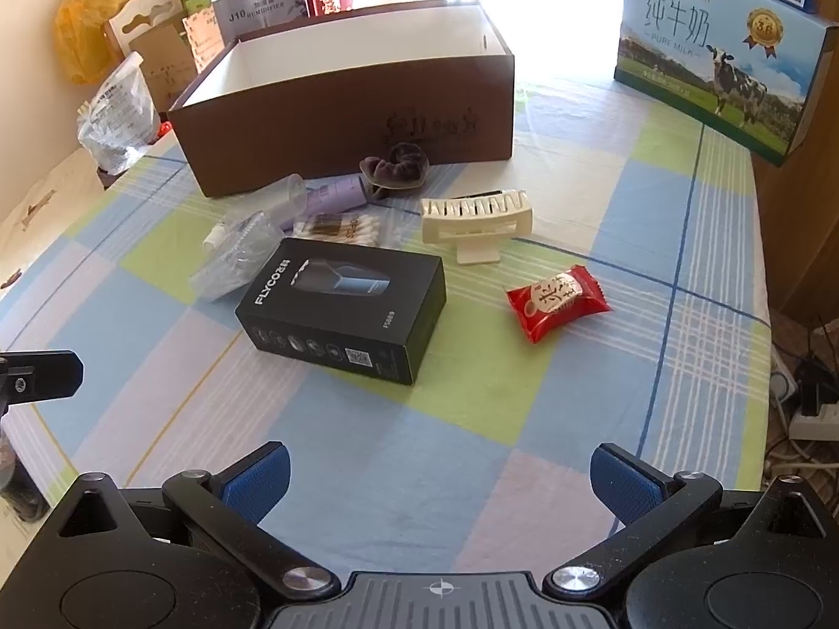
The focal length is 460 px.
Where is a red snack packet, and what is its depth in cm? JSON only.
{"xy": [566, 297], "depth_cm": 30.0}
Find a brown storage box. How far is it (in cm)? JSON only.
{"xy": [313, 96], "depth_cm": 36.7}
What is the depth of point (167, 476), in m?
0.266
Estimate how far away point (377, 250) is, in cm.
31.7
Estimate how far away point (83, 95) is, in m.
1.180
